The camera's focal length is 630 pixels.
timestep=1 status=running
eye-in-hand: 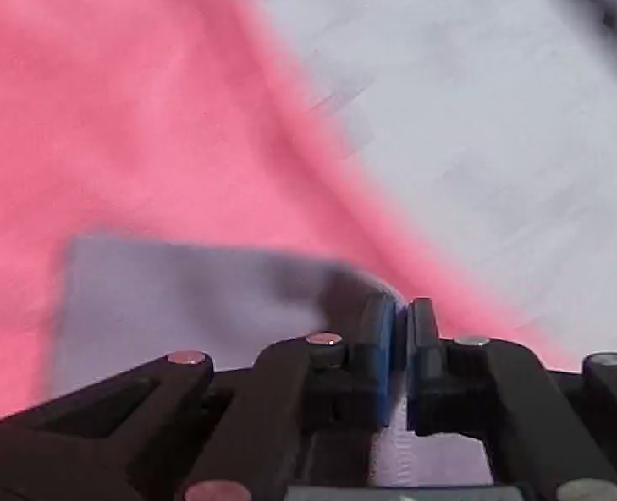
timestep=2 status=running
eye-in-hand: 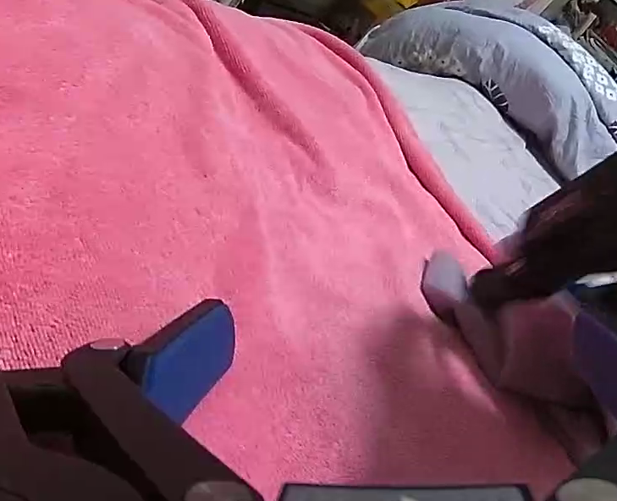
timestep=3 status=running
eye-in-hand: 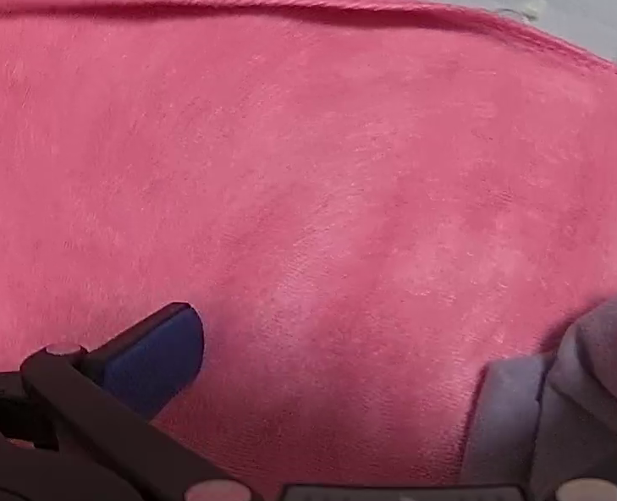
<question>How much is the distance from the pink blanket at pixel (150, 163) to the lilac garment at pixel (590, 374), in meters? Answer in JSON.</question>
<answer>{"answer_m": 0.114}</answer>
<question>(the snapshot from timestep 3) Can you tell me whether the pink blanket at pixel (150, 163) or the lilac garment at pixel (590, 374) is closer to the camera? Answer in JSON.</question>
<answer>{"answer": "lilac garment"}</answer>
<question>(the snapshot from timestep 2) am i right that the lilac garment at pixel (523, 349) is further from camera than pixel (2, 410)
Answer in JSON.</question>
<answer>{"answer": true}</answer>
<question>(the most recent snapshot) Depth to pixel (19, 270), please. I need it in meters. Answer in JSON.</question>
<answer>{"answer_m": 0.144}</answer>
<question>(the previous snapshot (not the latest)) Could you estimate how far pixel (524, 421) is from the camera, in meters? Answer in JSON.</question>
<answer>{"answer_m": 0.268}</answer>
